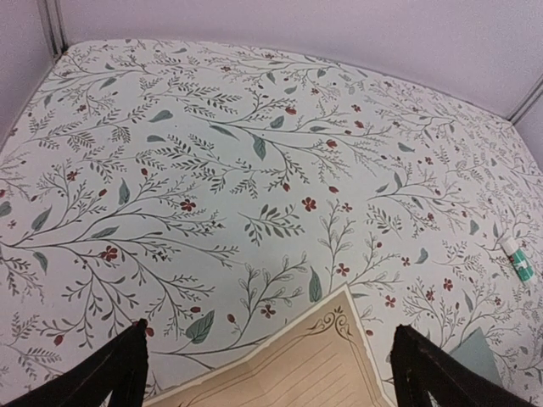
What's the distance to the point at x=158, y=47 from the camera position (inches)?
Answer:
The depth is 16.6 in.
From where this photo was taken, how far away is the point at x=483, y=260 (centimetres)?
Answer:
Estimated at 32.4 cm.
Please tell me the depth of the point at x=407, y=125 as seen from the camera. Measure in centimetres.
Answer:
44.1 cm.
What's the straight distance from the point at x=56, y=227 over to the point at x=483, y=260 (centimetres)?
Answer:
Approximately 52.3 cm.
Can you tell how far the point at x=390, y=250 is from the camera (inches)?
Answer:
The point at x=390, y=250 sits about 11.9 in away.
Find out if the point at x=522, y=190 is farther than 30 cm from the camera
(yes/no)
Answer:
Yes
